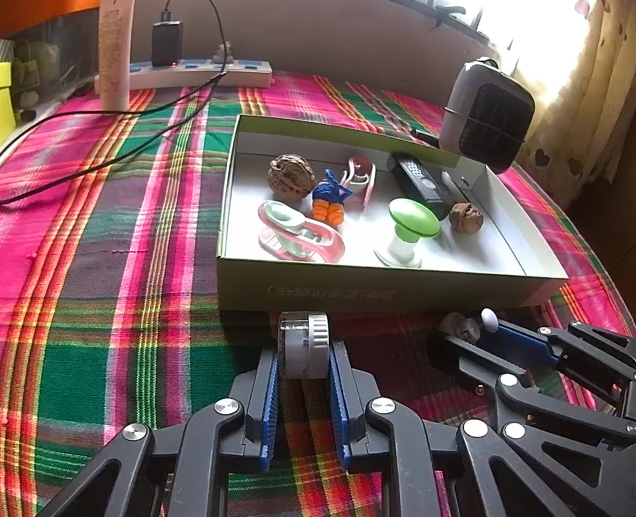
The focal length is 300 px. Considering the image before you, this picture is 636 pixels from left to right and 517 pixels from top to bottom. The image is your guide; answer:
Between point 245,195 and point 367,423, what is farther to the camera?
point 245,195

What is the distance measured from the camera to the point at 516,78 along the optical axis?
1.788 ft

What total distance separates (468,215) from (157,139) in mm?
263

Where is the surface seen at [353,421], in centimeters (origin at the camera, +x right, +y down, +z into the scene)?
(1.0, 4.4, 7.3)

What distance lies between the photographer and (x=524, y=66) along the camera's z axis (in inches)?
20.22

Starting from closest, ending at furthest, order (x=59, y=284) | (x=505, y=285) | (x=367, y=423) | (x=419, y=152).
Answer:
(x=367, y=423) < (x=59, y=284) < (x=505, y=285) < (x=419, y=152)

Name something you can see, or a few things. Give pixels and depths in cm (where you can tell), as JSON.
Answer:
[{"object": "ribbed white cap", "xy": [318, 339], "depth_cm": 10.6}, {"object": "cream tube", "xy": [116, 49], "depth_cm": 20.1}, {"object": "plaid cloth", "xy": [82, 281], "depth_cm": 12.4}, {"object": "shallow green box", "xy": [352, 291], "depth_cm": 13.4}, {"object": "trailing black cable", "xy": [72, 172]}, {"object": "black charger", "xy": [167, 44], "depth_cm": 29.9}]

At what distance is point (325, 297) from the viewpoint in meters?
0.135

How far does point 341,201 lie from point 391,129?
228mm

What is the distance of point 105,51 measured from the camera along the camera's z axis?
19.8cm

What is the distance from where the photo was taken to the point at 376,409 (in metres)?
0.076

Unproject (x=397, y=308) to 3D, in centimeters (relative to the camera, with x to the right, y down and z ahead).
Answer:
(4.2, 2.6, 15.3)

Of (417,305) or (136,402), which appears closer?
(136,402)

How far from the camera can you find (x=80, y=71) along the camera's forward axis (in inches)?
13.15

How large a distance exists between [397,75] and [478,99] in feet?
1.207

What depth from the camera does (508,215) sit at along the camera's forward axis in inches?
9.40

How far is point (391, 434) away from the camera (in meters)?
0.067

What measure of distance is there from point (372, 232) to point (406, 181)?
6.5 centimetres
